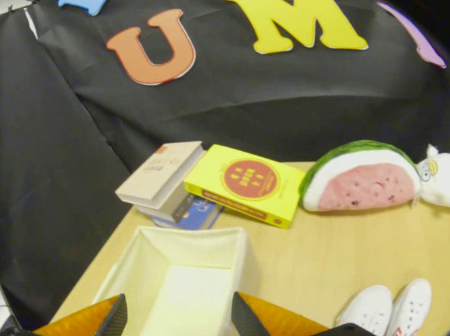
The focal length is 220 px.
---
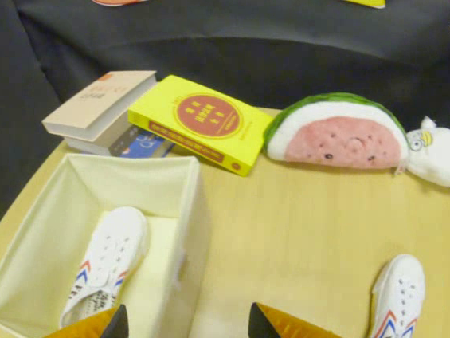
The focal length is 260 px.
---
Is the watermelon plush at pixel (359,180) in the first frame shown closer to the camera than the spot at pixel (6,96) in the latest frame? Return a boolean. true
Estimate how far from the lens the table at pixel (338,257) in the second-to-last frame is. approximately 13.6 inches
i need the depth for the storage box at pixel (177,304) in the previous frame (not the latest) approximately 12.3 inches
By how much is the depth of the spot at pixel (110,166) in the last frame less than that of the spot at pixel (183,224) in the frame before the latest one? 7.5 inches
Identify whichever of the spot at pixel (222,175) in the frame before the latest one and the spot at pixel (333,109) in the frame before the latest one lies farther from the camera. the spot at pixel (333,109) in the frame before the latest one
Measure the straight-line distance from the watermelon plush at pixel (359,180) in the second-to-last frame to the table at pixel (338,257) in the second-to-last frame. approximately 6.9 inches
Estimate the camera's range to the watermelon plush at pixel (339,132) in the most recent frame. approximately 16.4 inches
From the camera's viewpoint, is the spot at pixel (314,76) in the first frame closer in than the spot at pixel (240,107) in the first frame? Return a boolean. true
